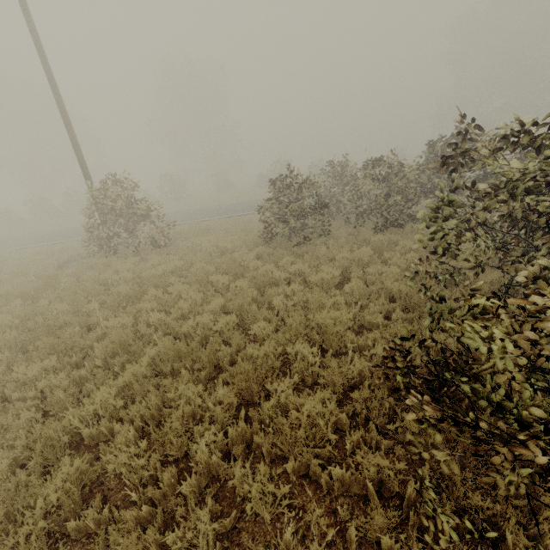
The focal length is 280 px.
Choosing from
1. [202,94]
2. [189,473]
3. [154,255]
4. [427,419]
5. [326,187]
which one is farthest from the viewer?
[202,94]

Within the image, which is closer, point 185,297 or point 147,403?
point 147,403

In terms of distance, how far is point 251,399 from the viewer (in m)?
4.38

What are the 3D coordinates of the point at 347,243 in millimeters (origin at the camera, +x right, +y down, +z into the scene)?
(2585, -1117, 9789)

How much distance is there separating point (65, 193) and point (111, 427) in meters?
33.1

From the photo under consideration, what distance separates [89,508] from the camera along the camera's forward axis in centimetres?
295

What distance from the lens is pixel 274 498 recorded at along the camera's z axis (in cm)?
311

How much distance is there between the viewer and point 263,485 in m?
2.97

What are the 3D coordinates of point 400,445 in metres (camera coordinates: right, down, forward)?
(1.54, 2.10, 3.38)

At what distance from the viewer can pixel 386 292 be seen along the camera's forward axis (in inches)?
258

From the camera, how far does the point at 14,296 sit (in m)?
8.71

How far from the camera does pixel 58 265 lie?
13422mm

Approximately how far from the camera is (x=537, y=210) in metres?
3.43

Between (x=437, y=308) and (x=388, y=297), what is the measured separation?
3.86m

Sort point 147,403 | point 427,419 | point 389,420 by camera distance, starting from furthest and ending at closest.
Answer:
point 147,403
point 389,420
point 427,419

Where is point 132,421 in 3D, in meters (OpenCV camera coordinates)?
(-2.15, 2.21, 4.16)

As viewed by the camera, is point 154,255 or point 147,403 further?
point 154,255

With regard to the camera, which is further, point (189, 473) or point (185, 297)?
point (185, 297)

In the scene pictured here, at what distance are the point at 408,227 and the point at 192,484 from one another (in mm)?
10294

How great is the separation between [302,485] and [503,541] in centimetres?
190

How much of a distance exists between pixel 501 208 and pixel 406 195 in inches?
281

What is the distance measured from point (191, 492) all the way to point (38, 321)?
613 cm

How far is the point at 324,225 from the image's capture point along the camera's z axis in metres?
10.8
